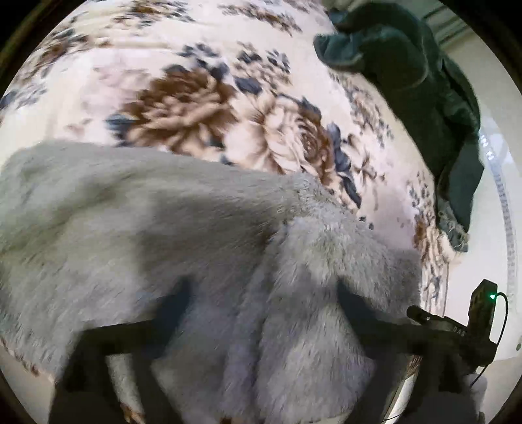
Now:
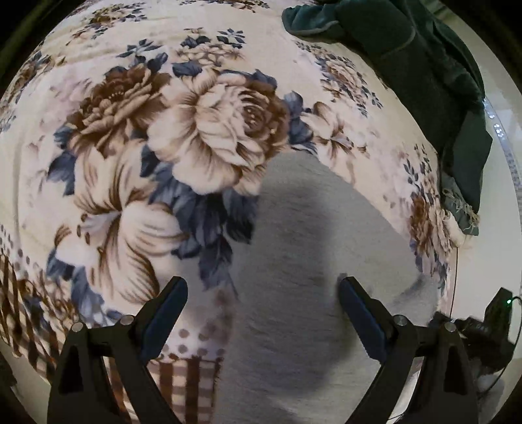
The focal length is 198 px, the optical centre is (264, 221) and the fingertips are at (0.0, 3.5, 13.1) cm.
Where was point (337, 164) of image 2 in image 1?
[366, 191]
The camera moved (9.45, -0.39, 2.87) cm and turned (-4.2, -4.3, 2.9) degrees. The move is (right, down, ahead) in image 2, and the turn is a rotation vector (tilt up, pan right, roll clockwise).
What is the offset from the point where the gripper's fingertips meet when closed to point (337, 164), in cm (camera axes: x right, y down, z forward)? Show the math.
Same point in image 1: (366, 191)
Lens distortion: too large to triangulate
Estimated depth ≈ 26.5 cm
Right of the camera ≈ 10.6 cm
Down from the camera ≈ -8.3 cm
From the fingertips = (right, down, depth) - fingertips = (10.6, -8.3, 26.5) - (0.0, 3.5, 13.1) = (10.6, -11.8, 13.4) cm
Would closing now pinch that exact spot? no
